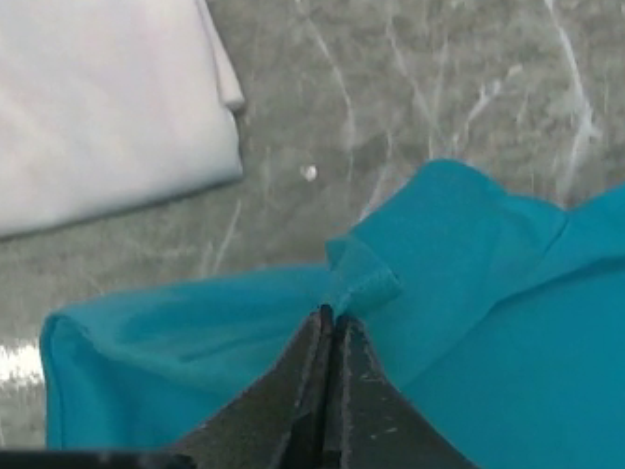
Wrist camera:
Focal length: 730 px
Which sits further from the lens, the point at 265,66 or the point at 331,389? Answer: the point at 265,66
